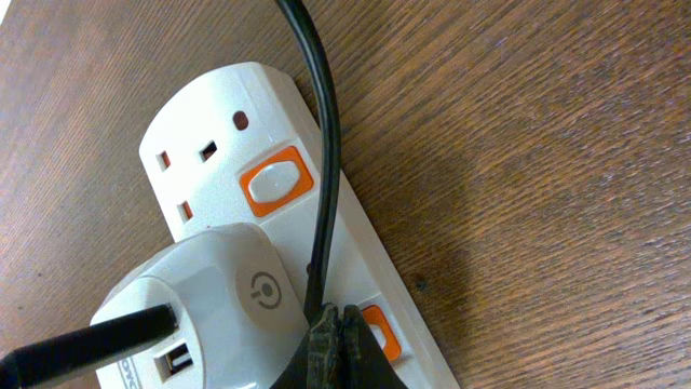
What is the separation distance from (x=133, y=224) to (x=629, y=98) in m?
0.22

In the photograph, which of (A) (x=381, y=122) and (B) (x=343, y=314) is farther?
(A) (x=381, y=122)

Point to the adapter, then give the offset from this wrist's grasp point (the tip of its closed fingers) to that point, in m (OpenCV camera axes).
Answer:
(216, 313), offset (-0.028, -0.008, -0.017)

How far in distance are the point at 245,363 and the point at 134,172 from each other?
0.15 m

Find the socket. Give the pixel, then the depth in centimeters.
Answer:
(205, 162), 12.2 centimeters

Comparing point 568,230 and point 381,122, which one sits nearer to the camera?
point 568,230

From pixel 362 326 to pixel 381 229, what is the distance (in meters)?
0.05

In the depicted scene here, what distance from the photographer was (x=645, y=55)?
0.282ft

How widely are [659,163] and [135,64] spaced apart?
0.728ft

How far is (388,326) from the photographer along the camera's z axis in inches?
3.84

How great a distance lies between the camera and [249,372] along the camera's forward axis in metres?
0.08

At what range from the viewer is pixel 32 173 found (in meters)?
0.25

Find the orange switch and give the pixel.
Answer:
(380, 331)

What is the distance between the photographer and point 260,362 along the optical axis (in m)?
0.08

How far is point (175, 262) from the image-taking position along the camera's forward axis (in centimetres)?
8.5

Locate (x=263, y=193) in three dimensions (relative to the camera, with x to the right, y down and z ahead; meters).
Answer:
(-0.025, 0.000, 0.110)

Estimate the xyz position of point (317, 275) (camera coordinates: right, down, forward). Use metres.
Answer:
(-0.007, 0.023, 0.098)

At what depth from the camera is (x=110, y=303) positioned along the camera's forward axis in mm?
95

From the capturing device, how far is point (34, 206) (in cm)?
24.9
